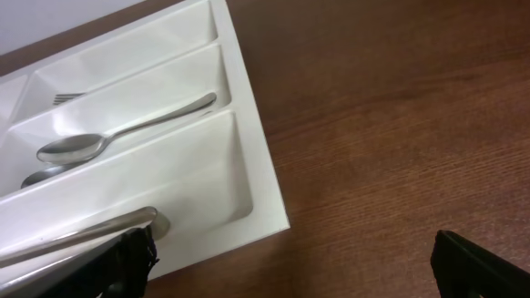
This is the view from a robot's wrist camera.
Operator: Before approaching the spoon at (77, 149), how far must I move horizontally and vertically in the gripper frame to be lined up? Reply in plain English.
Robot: In the gripper frame, pointing the fingers straight at the spoon at (77, 149) calls for a shift of 22.3cm left and 6.9cm down.
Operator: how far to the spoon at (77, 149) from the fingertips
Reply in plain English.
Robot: From the end effector fingertips to the spoon at (77, 149) it is 30.8cm.
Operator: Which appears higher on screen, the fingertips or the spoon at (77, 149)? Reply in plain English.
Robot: In the camera image, the spoon at (77, 149) appears higher than the fingertips.
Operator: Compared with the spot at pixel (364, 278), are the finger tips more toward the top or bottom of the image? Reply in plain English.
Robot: The finger tips are nearer the top of the image than the spot at pixel (364, 278).
